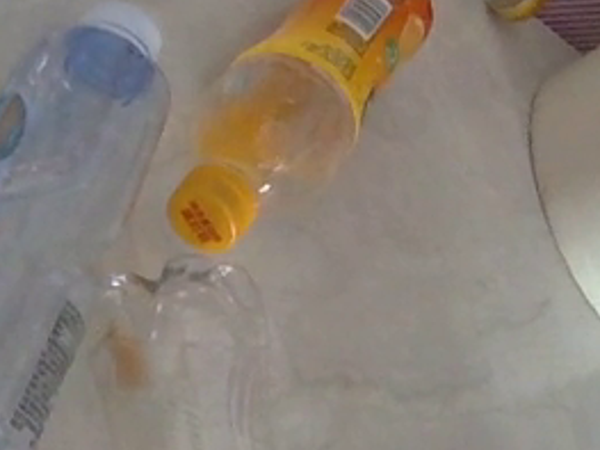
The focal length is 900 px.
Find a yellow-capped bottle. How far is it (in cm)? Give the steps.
Location: (284, 113)
Opposite edges: (239, 57), (355, 141)
Span in the image = sqrt((355 - 239)^2 + (141 - 57)^2) = 143 px
Actual span: about 6.1 cm
Distance from the camera = focal length * actual span / span in the image = 900 * 6.1 / 143 = 38.4 cm
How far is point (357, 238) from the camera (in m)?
0.45
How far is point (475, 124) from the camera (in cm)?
56.4
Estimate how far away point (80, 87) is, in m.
0.31
